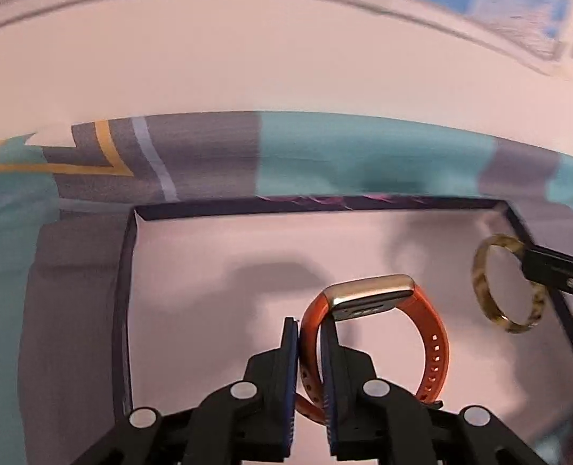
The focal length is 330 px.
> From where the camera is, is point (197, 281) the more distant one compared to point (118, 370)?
Yes.
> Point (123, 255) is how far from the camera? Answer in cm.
15.8 centimeters.
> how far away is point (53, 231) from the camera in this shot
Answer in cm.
18.8 centimeters.
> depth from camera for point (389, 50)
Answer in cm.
22.0 centimeters.
